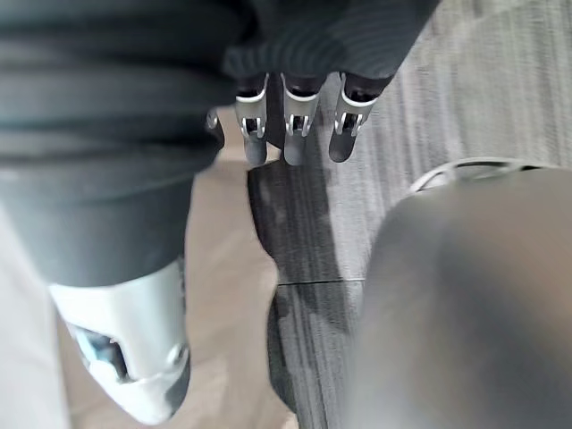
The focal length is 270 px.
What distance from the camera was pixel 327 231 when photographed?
588mm

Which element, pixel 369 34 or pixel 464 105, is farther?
pixel 464 105

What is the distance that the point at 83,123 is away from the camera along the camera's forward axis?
0.045 meters

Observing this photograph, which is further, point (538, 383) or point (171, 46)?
point (538, 383)

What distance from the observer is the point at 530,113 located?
0.426 m

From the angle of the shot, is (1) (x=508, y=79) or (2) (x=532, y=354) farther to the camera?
(1) (x=508, y=79)

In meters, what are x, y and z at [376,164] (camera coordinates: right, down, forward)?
(0.190, -0.119, 0.525)

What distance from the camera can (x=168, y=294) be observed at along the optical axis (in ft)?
0.235

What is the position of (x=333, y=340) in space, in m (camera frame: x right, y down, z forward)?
(0.127, 0.269, 0.625)

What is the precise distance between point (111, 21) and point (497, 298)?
0.535ft

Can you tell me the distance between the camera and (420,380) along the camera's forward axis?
119 mm

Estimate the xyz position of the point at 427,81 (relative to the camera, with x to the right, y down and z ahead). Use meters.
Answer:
(0.264, -0.254, 0.478)

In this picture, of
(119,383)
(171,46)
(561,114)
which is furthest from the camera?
(561,114)

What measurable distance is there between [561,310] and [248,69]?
0.146 m

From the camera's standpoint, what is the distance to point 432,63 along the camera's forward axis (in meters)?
0.473

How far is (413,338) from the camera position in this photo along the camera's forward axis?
135 millimetres

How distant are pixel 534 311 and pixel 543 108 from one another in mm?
493

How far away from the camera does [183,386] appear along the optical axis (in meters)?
0.096

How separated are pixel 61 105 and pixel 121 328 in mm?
53

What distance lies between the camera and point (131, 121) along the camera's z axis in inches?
1.88

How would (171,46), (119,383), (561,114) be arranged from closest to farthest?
(171,46)
(119,383)
(561,114)

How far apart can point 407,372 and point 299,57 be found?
0.447 ft
